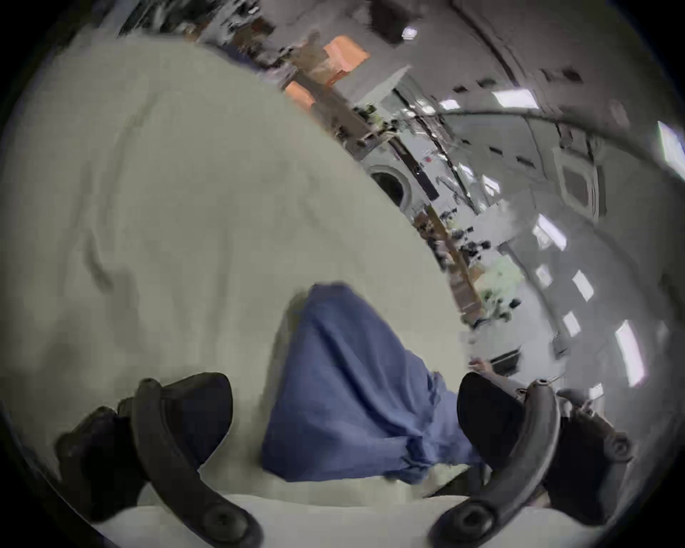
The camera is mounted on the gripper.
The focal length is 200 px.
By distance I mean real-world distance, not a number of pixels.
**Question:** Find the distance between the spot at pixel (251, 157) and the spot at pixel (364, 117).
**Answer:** 265.0 cm

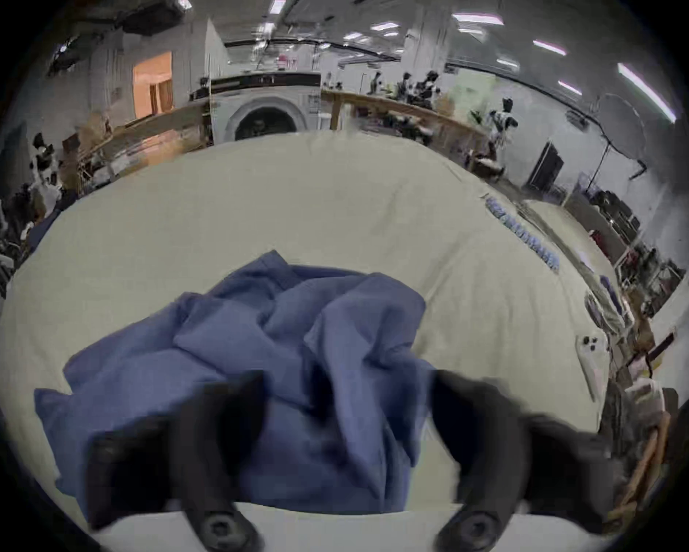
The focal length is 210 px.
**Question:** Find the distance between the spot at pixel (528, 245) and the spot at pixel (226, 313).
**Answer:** 58.9 cm

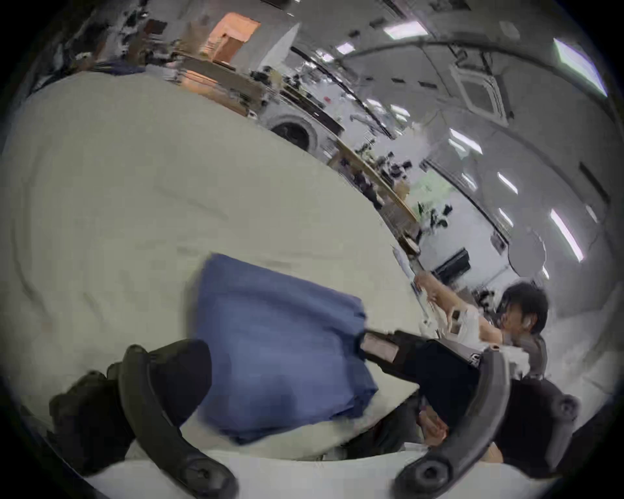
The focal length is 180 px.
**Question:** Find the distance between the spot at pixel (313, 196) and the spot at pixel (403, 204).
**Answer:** 172.4 cm

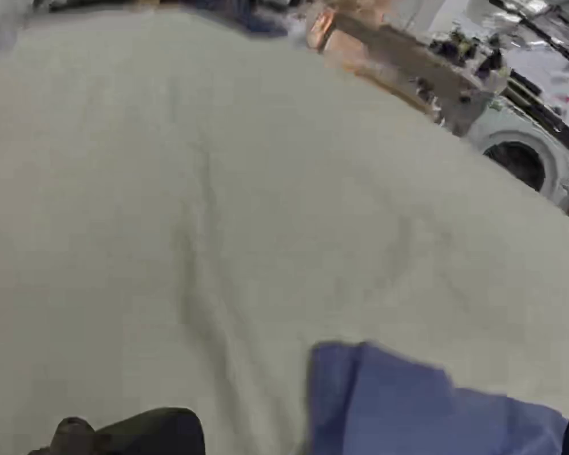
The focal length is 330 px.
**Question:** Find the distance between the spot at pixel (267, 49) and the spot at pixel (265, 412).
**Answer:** 75.0 cm

